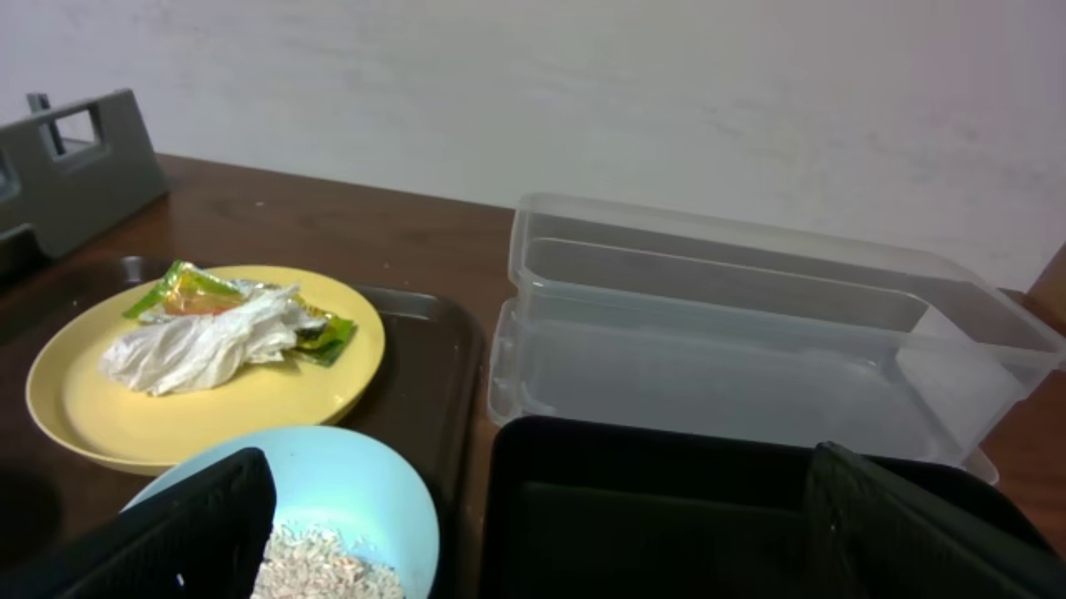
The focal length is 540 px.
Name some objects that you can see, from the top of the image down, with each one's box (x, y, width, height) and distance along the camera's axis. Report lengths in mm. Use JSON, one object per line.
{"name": "clear plastic container", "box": [488, 195, 578, 271], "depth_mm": 284}
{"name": "brown serving tray", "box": [0, 256, 483, 313], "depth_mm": 334}
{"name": "green snack wrapper", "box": [123, 261, 233, 105], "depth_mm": 360}
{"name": "yellow plate", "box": [27, 266, 358, 208], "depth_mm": 286}
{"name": "crumpled white tissue", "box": [98, 285, 225, 111], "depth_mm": 309}
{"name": "black plastic bin", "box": [481, 418, 572, 181], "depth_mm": 282}
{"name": "light blue bowl", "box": [127, 426, 313, 173], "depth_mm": 247}

